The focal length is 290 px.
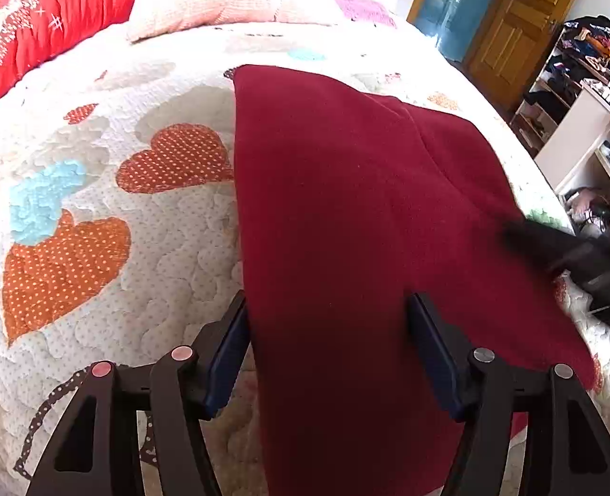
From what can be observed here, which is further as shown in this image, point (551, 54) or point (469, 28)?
point (469, 28)

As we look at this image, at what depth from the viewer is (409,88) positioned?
0.350 m

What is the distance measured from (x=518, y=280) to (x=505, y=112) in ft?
8.456

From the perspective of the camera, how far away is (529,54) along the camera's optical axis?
4.862 ft

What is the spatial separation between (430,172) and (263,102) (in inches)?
4.26

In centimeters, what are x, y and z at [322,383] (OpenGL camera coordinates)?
(0.5, -4.7, -9.3)

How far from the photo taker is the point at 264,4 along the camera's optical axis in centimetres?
38.4

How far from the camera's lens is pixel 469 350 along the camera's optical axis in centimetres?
7.5

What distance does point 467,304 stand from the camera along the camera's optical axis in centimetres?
11.7

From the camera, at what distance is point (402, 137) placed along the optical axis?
16.8cm

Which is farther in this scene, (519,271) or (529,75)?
(529,75)

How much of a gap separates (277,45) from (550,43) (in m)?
2.455

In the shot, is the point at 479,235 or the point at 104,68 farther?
the point at 104,68

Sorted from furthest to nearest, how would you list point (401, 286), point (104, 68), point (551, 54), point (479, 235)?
point (551, 54) → point (104, 68) → point (479, 235) → point (401, 286)

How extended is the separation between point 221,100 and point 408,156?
0.205 meters

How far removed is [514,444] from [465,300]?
4.76 inches

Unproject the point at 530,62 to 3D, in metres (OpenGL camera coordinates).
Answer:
(1.828, 1.506, -1.488)

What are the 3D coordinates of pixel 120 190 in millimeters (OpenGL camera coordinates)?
(-137, 39, -182)

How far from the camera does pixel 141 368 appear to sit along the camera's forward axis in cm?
7.3

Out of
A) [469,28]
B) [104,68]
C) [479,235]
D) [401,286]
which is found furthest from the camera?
[469,28]

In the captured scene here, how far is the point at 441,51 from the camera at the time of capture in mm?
2419

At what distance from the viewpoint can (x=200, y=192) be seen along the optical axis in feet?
0.626

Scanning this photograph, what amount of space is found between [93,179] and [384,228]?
216 millimetres
